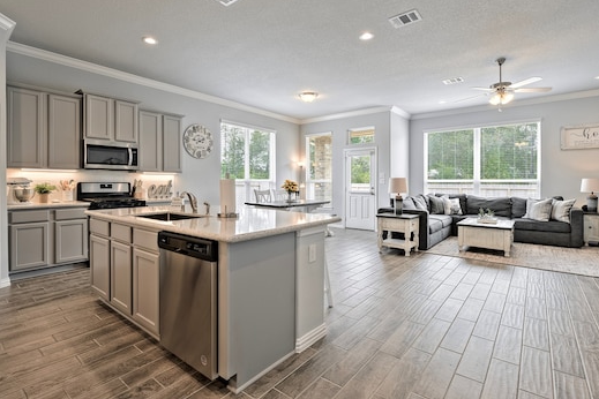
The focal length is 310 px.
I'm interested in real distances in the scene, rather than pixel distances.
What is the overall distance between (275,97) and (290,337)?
5.25 m

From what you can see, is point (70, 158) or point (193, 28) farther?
point (70, 158)

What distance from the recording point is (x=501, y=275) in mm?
4081

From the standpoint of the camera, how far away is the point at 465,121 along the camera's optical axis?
740 centimetres

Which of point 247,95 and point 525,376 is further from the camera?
point 247,95

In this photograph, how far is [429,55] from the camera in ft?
14.0

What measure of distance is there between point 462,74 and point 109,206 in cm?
578

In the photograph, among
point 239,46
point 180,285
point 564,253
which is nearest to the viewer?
point 180,285

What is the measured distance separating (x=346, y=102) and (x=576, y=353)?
5.71 m

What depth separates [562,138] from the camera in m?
6.35

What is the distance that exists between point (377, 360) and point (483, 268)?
2.96m

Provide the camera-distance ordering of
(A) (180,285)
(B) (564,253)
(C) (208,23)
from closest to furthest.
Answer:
(A) (180,285)
(C) (208,23)
(B) (564,253)

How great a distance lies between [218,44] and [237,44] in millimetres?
236

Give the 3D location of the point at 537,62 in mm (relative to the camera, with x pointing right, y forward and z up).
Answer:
(3433, 4511, 1989)

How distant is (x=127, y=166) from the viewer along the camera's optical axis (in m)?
4.81

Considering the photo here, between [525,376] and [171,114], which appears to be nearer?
[525,376]

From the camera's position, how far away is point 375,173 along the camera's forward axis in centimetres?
759

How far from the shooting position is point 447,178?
7.78 m

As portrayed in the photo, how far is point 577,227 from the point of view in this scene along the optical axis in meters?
5.54

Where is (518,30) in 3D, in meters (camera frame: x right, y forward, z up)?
(2.49, 3.53, 1.93)

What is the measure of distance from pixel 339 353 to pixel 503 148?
6786 millimetres

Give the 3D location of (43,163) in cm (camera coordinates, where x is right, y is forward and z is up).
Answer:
(-336, 401, 48)

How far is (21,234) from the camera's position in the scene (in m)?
3.68
